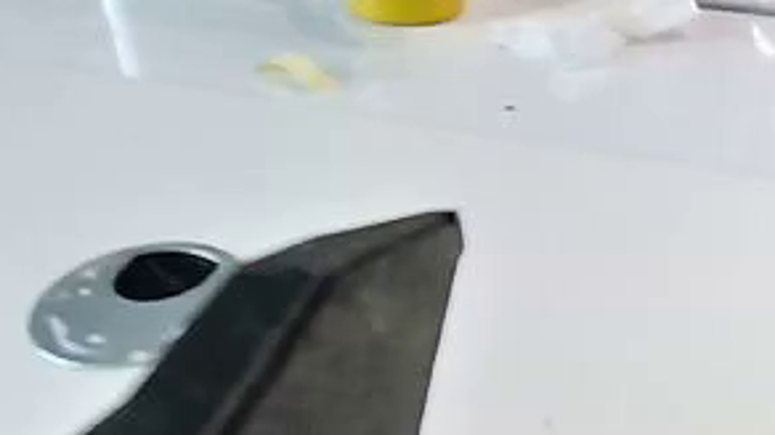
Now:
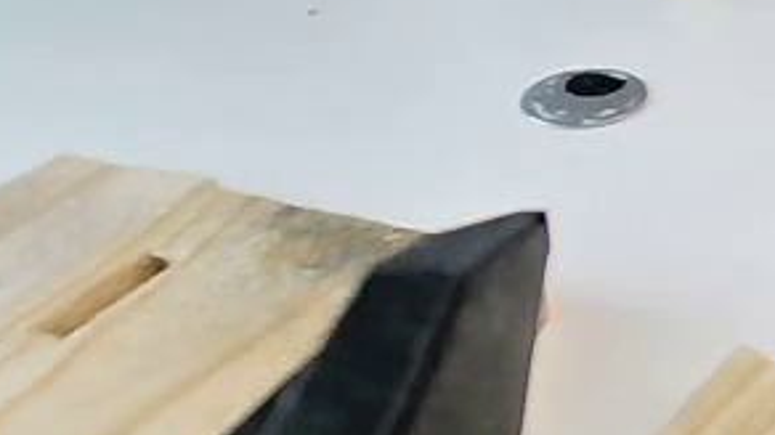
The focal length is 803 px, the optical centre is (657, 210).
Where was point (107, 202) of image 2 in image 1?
out of view
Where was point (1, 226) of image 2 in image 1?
out of view
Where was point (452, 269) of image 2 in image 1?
on the gripper
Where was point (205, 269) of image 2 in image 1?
out of view
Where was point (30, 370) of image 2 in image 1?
out of view
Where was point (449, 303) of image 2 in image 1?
on the gripper
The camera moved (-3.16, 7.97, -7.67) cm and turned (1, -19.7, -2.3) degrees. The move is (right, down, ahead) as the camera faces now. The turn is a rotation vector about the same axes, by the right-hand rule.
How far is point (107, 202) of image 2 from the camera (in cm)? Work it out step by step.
Match in image 1: out of view, so can't triangulate
Depth ~ 26.6 cm
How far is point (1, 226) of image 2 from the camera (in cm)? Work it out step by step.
Match in image 1: out of view, so can't triangulate
Depth ~ 25.6 cm
